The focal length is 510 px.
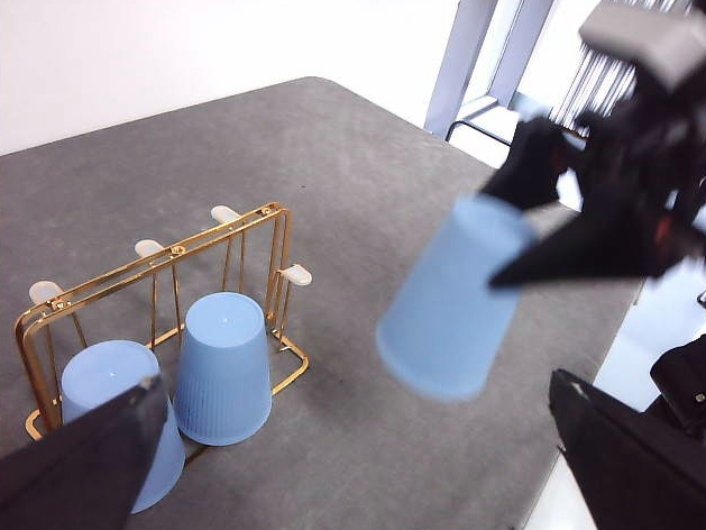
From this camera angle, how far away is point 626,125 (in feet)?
0.889

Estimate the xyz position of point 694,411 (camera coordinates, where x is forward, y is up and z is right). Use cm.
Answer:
(47.6, -13.8, 32.0)

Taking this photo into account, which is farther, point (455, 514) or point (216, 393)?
point (455, 514)

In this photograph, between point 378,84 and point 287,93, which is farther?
point 378,84

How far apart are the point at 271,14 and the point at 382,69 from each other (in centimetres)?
50.6

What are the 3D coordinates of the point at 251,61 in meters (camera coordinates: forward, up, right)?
(1.009, 0.401, -0.198)

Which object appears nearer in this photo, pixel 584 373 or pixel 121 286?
pixel 121 286

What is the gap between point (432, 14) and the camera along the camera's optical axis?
1.497 metres

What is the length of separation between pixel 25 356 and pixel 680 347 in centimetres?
54.7

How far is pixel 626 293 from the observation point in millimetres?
779

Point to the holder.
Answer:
(162, 256)

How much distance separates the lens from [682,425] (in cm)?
48.9

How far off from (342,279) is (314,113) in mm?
479

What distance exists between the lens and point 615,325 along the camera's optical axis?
2.347 feet

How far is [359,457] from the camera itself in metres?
0.484

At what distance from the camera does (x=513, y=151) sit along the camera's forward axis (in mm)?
336

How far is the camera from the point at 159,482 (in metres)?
0.370

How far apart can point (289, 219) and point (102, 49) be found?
0.497m
